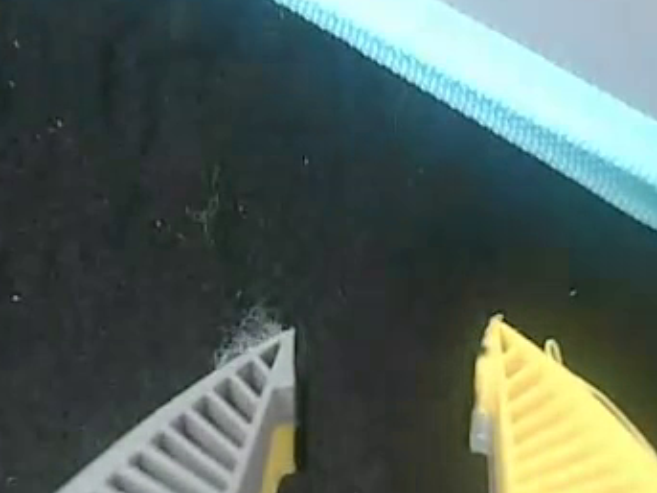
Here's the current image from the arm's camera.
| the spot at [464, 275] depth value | 17.1 cm |
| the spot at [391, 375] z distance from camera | 17.2 cm |
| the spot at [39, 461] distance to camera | 17.6 cm |
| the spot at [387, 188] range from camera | 17.1 cm |
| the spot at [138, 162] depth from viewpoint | 17.4 cm |
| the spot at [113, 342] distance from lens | 17.5 cm |
